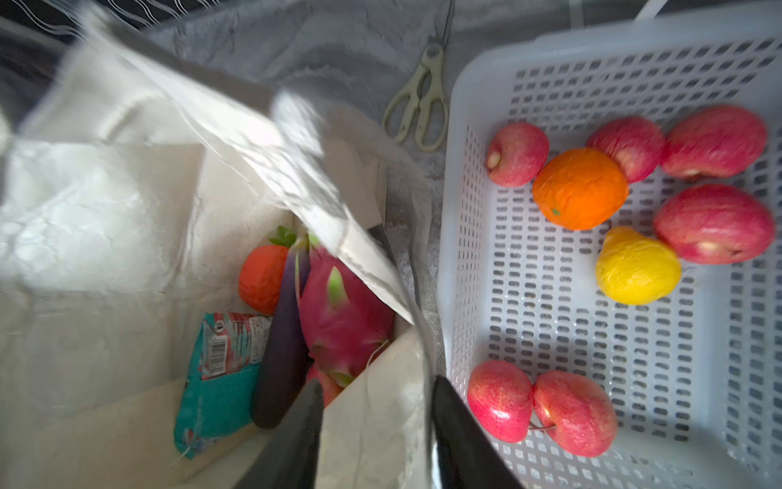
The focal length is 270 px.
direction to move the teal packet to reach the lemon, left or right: right
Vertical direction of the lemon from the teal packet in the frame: up
